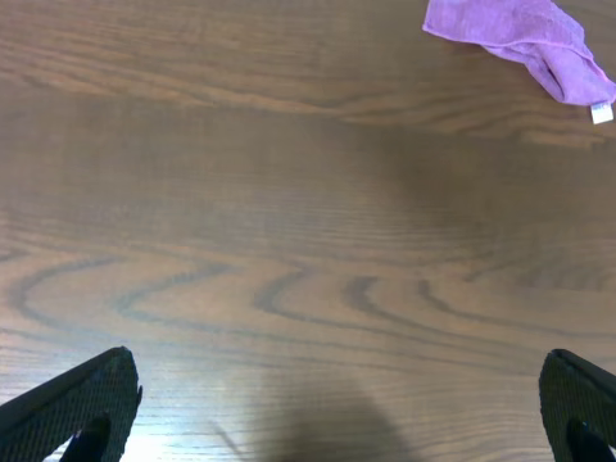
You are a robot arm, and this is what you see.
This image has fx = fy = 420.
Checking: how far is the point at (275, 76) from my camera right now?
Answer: 48.6 centimetres, roughly.
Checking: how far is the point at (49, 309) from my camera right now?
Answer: 41.3 centimetres, roughly.
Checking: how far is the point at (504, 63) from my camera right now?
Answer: 51.7 centimetres, roughly.
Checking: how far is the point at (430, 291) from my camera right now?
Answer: 44.5 centimetres, roughly.
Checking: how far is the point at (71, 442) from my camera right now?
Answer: 8.5 centimetres, roughly.
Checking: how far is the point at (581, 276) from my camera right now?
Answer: 46.2 centimetres, roughly.
